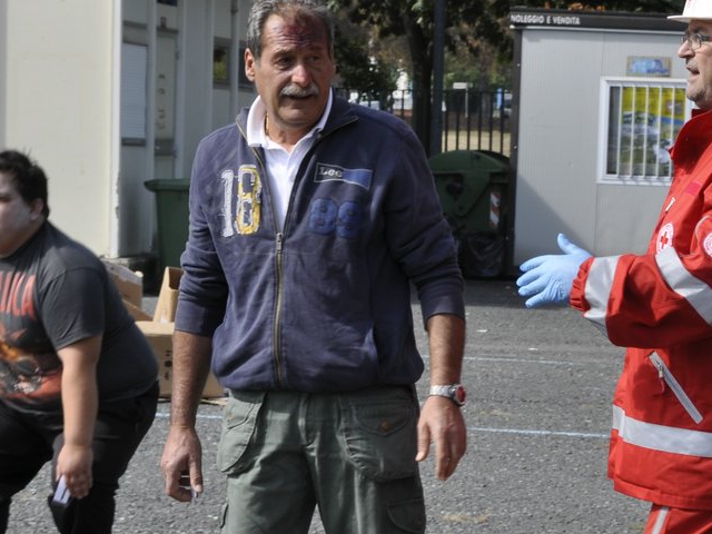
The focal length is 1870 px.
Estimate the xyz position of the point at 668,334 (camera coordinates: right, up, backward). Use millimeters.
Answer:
(642, -138, -3805)

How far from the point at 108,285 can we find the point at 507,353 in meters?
8.21

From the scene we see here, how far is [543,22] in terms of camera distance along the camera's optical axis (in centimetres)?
2035

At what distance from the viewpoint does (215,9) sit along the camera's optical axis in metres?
20.8

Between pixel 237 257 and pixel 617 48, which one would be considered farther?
pixel 617 48

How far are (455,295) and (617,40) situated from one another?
1638cm

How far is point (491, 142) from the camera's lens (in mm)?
24597

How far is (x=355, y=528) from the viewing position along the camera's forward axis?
4106 mm

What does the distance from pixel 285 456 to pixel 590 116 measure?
54.2 ft

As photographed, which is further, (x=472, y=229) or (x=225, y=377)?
(x=472, y=229)

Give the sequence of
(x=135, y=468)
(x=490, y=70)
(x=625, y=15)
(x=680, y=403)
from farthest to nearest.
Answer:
(x=490, y=70)
(x=625, y=15)
(x=135, y=468)
(x=680, y=403)

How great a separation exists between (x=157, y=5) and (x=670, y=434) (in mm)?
15756

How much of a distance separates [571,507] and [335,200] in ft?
13.6

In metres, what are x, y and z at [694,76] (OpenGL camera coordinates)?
(0.75, 0.42, -4.09)

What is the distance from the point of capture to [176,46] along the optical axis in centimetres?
1984

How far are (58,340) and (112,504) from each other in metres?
0.65

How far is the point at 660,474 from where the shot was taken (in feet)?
12.8

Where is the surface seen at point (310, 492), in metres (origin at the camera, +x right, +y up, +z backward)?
(-0.10, -0.50, -4.20)

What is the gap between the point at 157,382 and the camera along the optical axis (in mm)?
6204

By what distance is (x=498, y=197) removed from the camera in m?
21.3

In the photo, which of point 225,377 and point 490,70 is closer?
point 225,377

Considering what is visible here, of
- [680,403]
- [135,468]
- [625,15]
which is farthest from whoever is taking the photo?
[625,15]

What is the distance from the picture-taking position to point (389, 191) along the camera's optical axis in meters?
4.18
